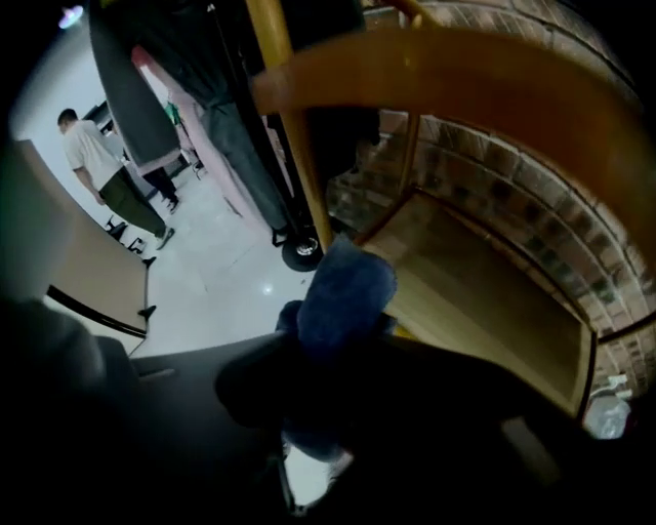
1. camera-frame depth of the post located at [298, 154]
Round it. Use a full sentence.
The camera sees the post located at [298, 154] at a depth of 4 inches.
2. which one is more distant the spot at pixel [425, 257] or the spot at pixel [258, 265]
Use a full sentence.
In this photo, of the spot at pixel [425, 257] and the spot at pixel [258, 265], the more distant one is the spot at pixel [258, 265].
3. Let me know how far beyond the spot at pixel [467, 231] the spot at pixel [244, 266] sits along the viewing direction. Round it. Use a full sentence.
Relative to the camera, the spot at pixel [244, 266] is deeper than the spot at pixel [467, 231] by 24 inches.
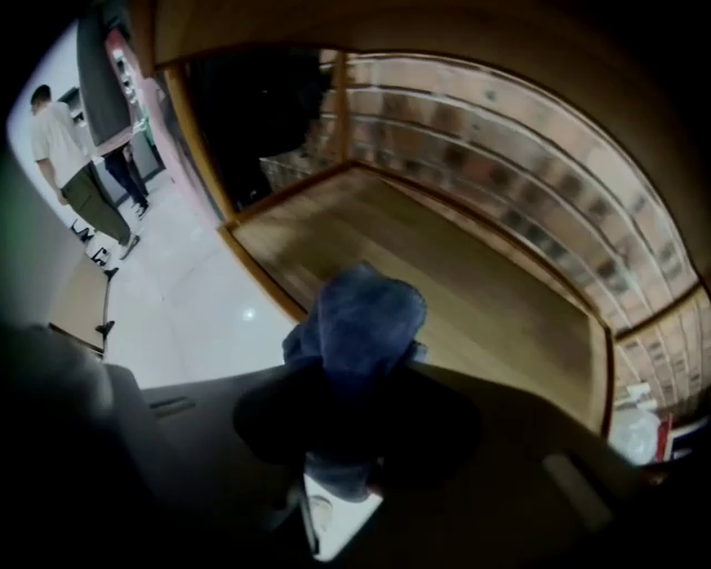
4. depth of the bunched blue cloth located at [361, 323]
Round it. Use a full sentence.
The camera sees the bunched blue cloth located at [361, 323] at a depth of 3 inches.
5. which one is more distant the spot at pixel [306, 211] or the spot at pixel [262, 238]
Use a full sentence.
In this photo, of the spot at pixel [306, 211] and the spot at pixel [262, 238], the more distant one is the spot at pixel [306, 211].
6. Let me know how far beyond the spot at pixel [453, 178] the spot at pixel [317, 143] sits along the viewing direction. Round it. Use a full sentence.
Relative to the camera, the spot at pixel [317, 143] is deeper than the spot at pixel [453, 178] by 5 inches.
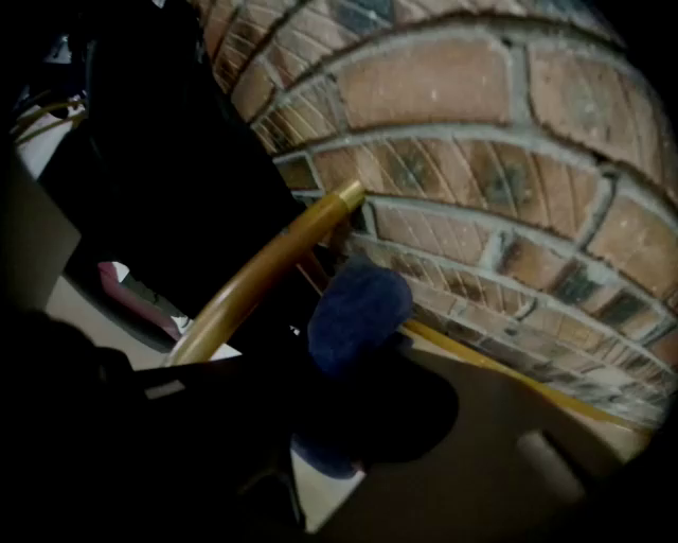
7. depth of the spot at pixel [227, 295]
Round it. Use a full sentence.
The camera sees the spot at pixel [227, 295] at a depth of 3 inches.
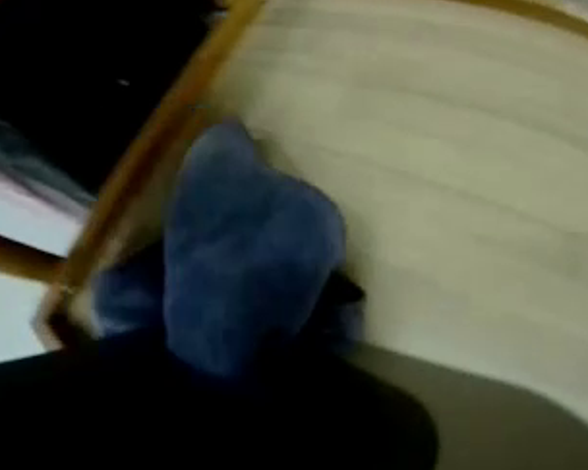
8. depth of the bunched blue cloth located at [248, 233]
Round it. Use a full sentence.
The camera sees the bunched blue cloth located at [248, 233] at a depth of 4 inches.
